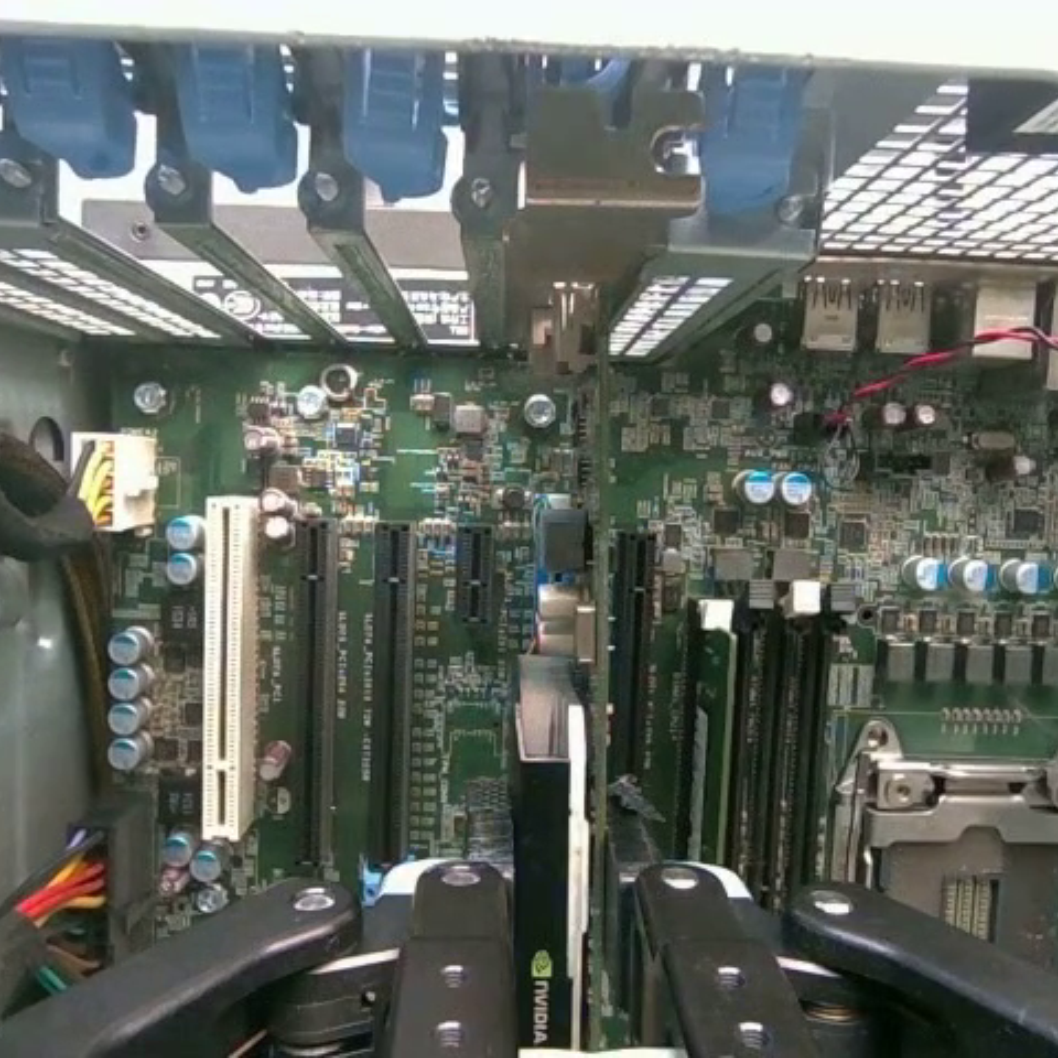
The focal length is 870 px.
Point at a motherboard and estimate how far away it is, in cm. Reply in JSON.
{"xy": [869, 508], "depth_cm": 22.6}
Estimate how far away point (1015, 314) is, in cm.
19.6
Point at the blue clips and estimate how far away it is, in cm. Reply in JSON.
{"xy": [232, 100], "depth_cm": 9.7}
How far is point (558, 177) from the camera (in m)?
0.11
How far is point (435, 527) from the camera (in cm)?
22.5
